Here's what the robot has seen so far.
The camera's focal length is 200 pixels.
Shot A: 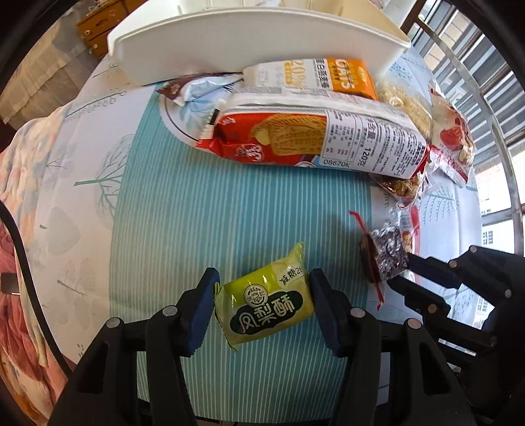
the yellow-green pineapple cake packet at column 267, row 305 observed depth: 4.1 inches
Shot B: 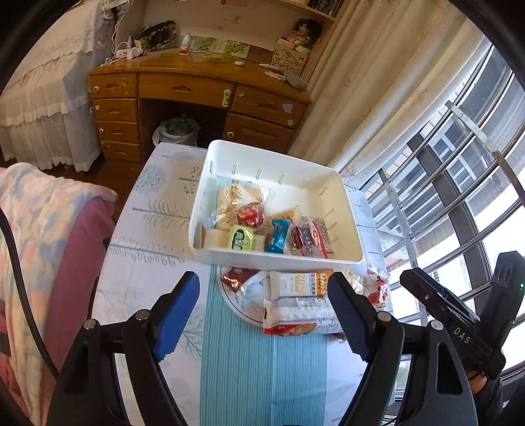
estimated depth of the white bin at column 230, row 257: 11.9 inches
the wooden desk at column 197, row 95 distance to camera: 30.2 inches
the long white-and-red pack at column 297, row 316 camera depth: 11.5 inches
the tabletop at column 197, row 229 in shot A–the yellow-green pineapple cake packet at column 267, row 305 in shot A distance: 2.9 inches
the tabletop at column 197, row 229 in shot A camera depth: 5.5 inches
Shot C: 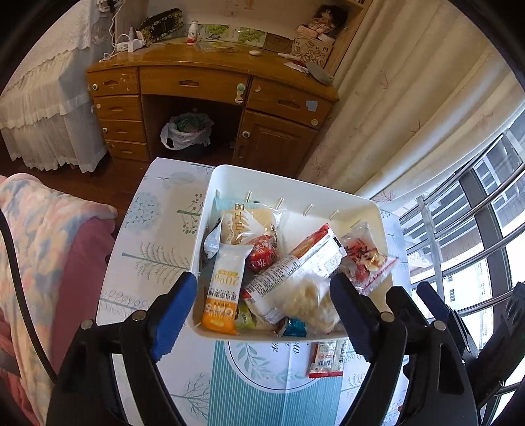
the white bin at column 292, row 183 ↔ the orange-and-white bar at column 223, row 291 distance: 7.9 inches
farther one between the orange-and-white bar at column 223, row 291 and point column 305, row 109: point column 305, row 109
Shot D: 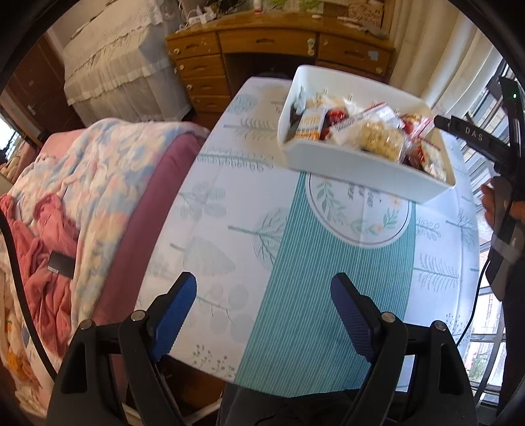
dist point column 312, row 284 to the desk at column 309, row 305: 1.3 inches
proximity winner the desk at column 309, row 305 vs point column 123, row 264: the desk at column 309, row 305
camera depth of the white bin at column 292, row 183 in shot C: 12.9 inches
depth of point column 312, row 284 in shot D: 10.7 inches
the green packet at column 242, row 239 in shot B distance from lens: 13.1 inches
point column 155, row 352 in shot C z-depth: 2.4 inches
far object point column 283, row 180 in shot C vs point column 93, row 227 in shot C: point column 93, row 227 in shot C
